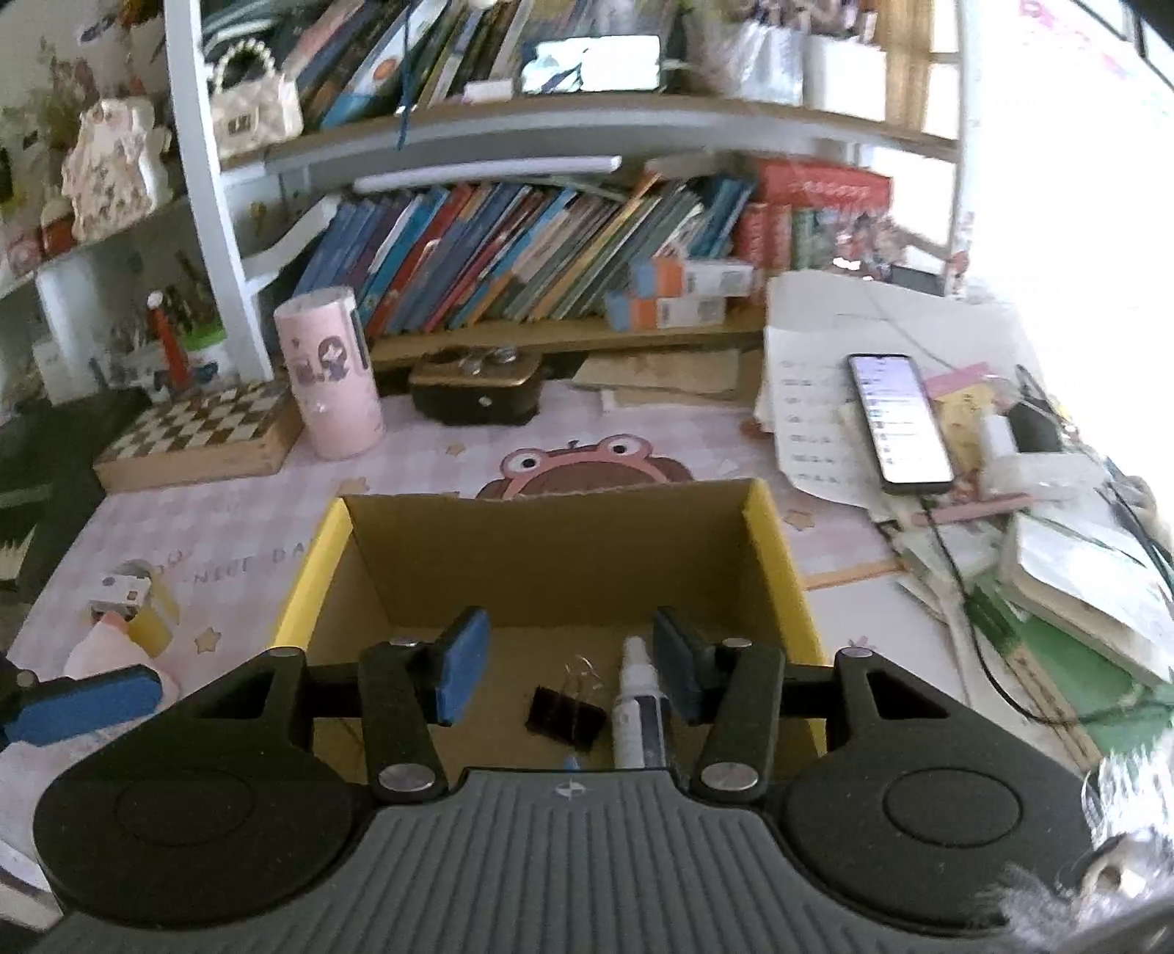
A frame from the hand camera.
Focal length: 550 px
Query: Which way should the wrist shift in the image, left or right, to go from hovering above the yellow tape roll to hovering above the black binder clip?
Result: Right
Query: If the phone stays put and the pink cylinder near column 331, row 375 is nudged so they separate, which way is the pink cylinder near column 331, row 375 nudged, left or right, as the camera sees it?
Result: Left
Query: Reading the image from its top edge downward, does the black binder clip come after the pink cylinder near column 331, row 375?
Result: Yes
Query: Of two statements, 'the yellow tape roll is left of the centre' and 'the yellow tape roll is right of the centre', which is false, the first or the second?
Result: The second
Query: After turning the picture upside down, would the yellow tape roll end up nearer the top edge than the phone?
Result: Yes
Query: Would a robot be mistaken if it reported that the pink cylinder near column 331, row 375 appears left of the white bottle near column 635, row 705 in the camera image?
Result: No
